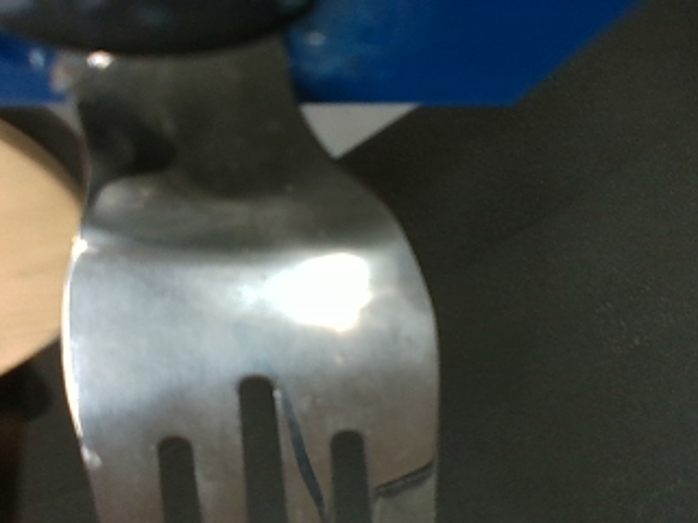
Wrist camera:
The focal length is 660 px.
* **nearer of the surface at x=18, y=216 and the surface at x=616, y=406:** The surface at x=18, y=216.
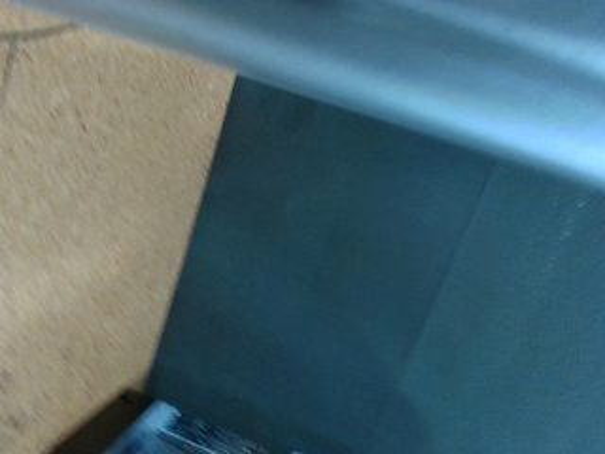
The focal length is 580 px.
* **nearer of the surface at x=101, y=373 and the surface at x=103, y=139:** The surface at x=103, y=139.
